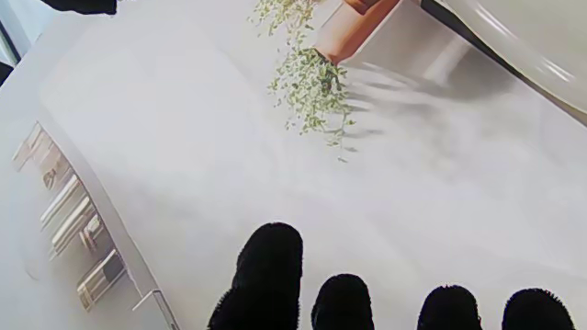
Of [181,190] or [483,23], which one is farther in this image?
[181,190]

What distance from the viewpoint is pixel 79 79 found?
1.074 meters

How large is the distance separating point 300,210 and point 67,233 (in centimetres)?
49.6

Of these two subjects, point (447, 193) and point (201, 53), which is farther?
point (201, 53)

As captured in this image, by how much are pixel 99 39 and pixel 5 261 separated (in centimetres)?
49.4

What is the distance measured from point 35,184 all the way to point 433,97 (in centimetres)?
81.8

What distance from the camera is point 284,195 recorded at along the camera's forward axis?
2.541 ft

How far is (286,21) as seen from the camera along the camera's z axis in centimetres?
86.1

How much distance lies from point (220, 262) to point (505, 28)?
539 millimetres

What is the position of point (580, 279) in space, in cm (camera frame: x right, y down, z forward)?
(33.2, 13.3, 56.4)

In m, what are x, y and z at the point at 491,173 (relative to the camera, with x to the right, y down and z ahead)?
(0.258, 0.011, 0.643)

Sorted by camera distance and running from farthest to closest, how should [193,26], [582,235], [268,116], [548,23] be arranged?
1. [193,26]
2. [268,116]
3. [582,235]
4. [548,23]

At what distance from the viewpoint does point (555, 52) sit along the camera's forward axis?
41.1 centimetres

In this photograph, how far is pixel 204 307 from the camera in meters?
0.787

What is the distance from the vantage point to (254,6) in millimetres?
900

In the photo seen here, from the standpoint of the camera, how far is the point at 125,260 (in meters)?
0.886

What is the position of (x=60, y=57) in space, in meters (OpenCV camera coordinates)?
(-0.509, -0.234, 1.123)

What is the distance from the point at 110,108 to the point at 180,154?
218 millimetres

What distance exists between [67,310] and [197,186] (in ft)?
1.125

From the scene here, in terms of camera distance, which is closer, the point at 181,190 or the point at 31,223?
the point at 181,190

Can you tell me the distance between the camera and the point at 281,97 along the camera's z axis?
82.5 cm

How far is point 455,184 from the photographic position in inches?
26.08

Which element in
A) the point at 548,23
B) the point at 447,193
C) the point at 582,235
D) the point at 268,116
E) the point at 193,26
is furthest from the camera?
the point at 193,26
